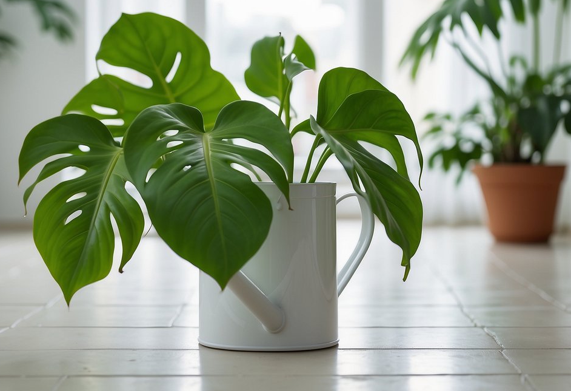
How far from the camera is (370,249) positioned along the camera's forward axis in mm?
2879

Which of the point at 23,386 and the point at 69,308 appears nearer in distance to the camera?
the point at 23,386

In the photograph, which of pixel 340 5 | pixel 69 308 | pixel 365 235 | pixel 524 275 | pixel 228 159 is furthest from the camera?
pixel 340 5

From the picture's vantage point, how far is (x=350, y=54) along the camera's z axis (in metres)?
4.18

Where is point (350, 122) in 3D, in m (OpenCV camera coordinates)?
(0.10, -0.11, 1.20)

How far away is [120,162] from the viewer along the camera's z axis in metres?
1.20

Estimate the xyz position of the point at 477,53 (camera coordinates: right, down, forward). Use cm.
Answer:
(93, -69, 380)

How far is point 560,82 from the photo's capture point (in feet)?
11.9

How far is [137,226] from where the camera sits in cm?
122

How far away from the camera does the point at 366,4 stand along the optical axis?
4.09m

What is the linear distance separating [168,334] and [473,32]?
301 cm

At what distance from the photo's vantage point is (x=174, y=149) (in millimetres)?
1103

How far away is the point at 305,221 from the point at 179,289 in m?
0.82

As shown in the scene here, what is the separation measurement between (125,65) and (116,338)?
0.49 metres

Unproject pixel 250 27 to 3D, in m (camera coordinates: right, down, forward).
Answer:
(-0.19, -0.92, 4.23)

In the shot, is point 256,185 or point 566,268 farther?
point 566,268

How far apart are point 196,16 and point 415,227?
10.0 ft

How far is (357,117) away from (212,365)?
17.3 inches

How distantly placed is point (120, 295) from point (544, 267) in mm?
1335

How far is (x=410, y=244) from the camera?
1.17 m

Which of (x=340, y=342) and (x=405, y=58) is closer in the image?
(x=340, y=342)

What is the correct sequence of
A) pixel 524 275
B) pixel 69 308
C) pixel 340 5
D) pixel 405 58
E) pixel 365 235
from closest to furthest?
1. pixel 365 235
2. pixel 69 308
3. pixel 524 275
4. pixel 405 58
5. pixel 340 5

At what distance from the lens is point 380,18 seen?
13.4ft
